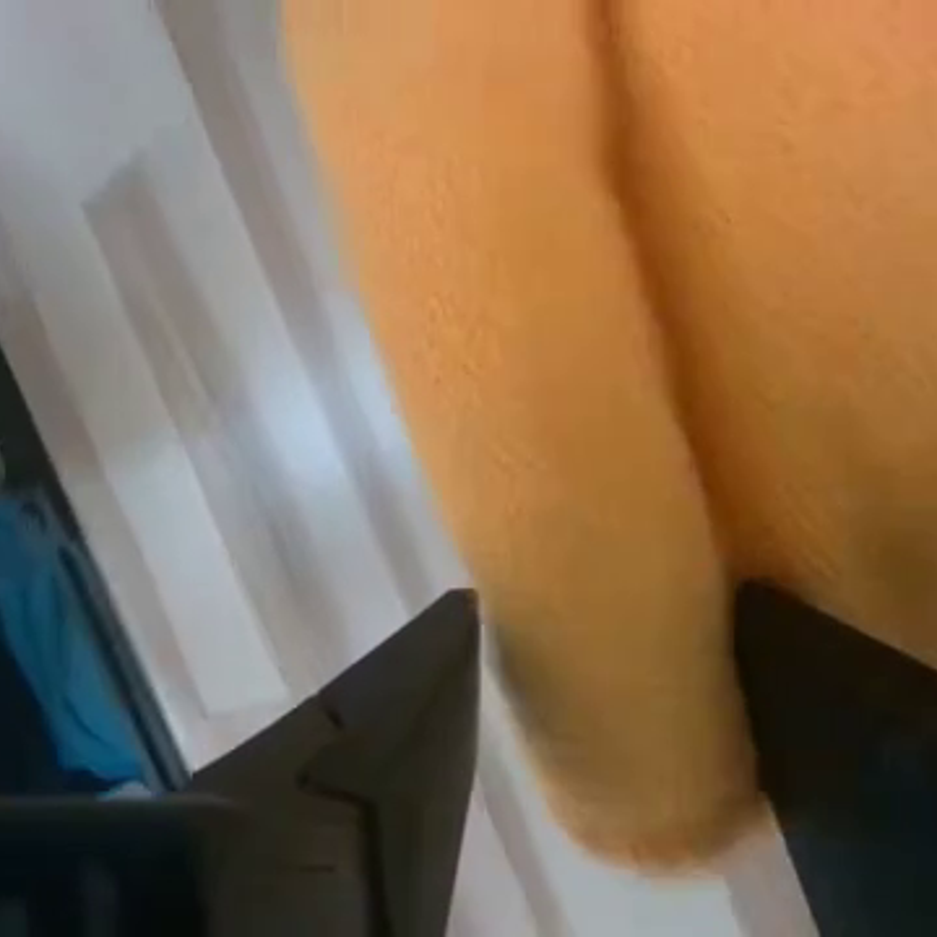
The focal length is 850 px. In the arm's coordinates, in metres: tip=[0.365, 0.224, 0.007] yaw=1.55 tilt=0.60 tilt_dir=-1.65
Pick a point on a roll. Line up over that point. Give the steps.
Roll: pixel (592, 599)
Where the gripper would land: (611, 616)
Error right in the picture ≈ 0.002 m
Error up in the picture ≈ 0.006 m
Picture right, in the arm's axes = (cos(yaw), sin(yaw)) = (cos(1.55), sin(1.55)) = (0.021, 1.000)
Picture up, in the arm's axes = (-sin(yaw), cos(yaw)) = (-1.000, 0.021)
Move = error right × picture right + error up × picture up = 0.002 × (0.021, 1.000) + 0.006 × (-1.000, 0.021) = (-0.006, 0.002) m
New position = tip + move = (0.365, 0.224) + (-0.006, 0.002) = (0.359, 0.226) m
Distance to move = √((-0.006)² + 0.002²) = 0.006 m
Lined up before the move (within 0.02 m)? 0.006 < 0.02, so yes
